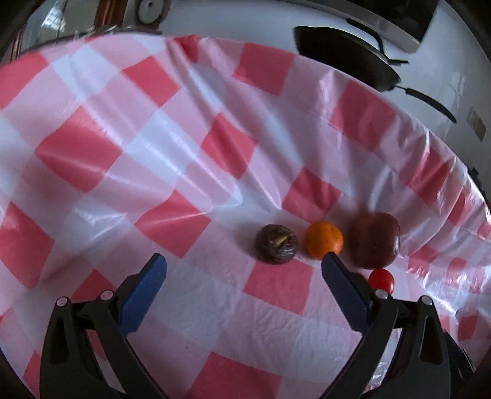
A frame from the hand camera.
Input: How wide must the gripper open to fit around the dark wrinkled passion fruit seen at (276,244)? Answer in a sentence.
Output: The span of the dark wrinkled passion fruit seen at (276,244) from edge to edge is 3.9 cm.
Input: Which is closer to the camera if you compare the small red tomato and the black frying pan? Answer in a sentence.
Output: Between the small red tomato and the black frying pan, the one that comes first in depth is the small red tomato.
Input: Distance from the small red tomato seen at (380,279) to the black frying pan seen at (333,50)? Answer in a sentence.
Output: The actual distance between the black frying pan seen at (333,50) and the small red tomato seen at (380,279) is close to 43.6 cm.
